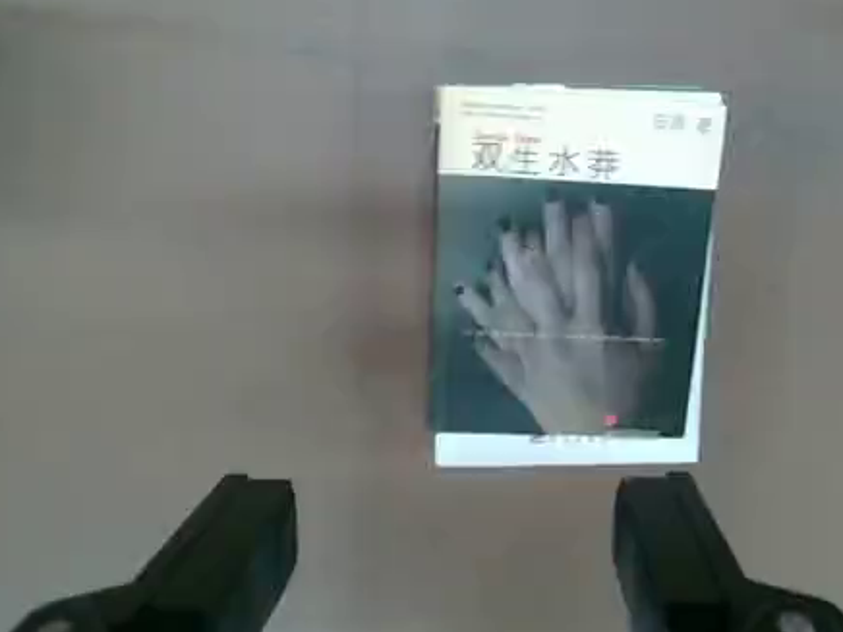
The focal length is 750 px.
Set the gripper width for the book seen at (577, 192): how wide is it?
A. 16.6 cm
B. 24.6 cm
A. 16.6 cm
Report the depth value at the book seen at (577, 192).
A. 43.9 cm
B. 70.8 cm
A. 43.9 cm
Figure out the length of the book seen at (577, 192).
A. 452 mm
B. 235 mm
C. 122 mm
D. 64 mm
B. 235 mm
